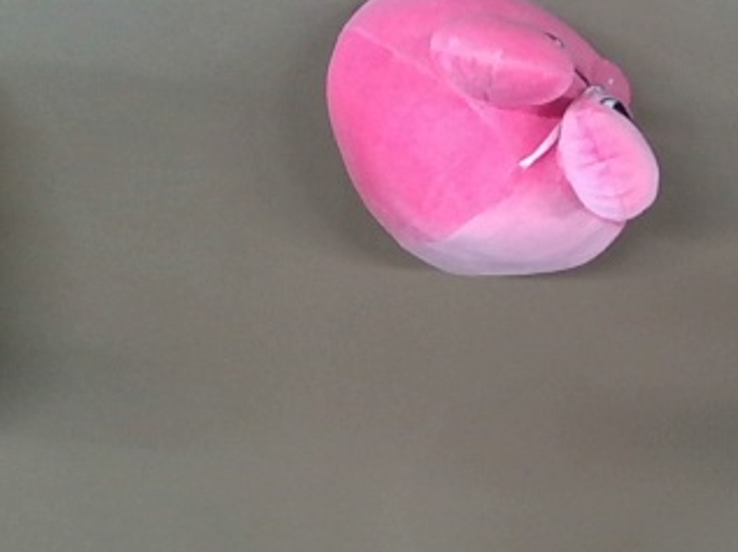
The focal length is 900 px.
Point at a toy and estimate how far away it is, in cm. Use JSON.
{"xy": [480, 129], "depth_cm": 42.1}
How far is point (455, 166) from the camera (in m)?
0.434
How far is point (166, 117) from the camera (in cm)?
57.4
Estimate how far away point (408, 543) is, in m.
0.666
